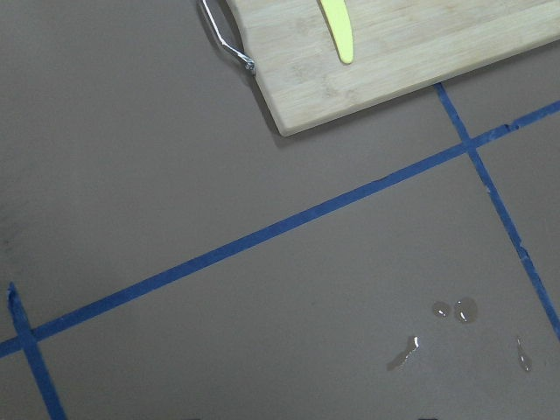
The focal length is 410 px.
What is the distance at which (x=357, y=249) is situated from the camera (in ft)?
1.14

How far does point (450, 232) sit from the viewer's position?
36.6cm

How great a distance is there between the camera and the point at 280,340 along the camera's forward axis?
0.32m

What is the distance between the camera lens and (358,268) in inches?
13.58

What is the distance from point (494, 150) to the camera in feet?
1.28

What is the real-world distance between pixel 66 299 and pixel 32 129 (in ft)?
0.44

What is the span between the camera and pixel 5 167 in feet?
1.01

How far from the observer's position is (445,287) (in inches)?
14.03

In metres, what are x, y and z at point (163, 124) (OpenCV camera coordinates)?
(-0.096, -0.072, 0.335)

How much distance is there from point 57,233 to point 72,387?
0.370 ft

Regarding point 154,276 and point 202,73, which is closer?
point 154,276

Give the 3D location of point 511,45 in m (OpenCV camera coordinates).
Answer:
(0.223, -0.161, 0.391)

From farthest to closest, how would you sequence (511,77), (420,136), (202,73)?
(511,77) > (420,136) > (202,73)

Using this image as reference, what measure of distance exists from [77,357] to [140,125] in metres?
0.18

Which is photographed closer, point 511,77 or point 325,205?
point 325,205

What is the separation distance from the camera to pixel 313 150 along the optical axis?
35.5 centimetres

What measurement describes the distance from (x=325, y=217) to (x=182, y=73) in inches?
6.77

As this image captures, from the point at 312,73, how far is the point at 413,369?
264 mm

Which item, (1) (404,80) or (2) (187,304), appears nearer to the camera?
(2) (187,304)

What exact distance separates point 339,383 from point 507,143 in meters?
0.28

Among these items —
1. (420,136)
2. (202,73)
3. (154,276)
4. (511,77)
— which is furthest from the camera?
(511,77)

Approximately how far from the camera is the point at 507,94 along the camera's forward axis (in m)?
0.40

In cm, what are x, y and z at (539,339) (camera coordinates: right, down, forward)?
(23.3, 11.4, 36.5)
